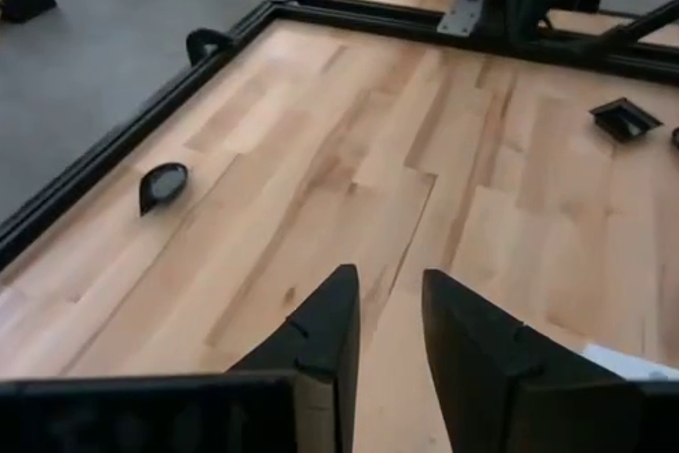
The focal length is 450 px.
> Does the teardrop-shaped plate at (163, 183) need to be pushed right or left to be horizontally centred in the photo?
right
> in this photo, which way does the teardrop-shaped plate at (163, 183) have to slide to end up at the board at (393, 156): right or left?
right
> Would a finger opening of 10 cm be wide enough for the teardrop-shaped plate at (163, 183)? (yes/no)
Yes.
